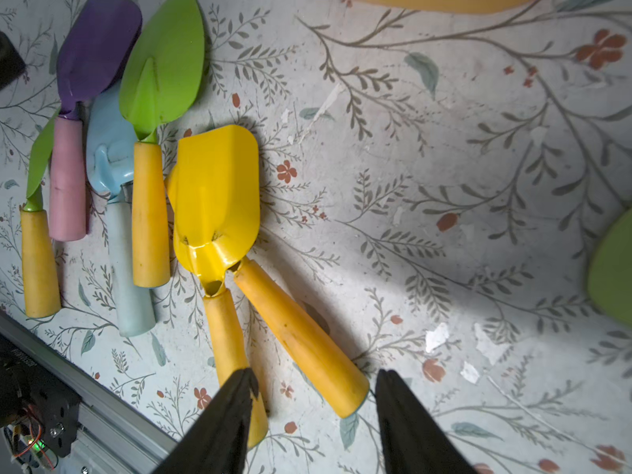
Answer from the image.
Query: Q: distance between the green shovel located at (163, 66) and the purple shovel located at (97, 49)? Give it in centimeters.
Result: ~8.3 centimeters
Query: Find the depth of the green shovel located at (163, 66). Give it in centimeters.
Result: ~18.4 centimeters
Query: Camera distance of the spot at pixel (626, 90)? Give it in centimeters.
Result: ~11.7 centimeters
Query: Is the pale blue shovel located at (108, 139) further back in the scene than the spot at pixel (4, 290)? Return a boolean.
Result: False
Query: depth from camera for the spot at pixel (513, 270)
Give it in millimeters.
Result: ~138 millimeters
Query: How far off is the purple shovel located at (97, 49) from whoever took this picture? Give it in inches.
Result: ~8.4 inches
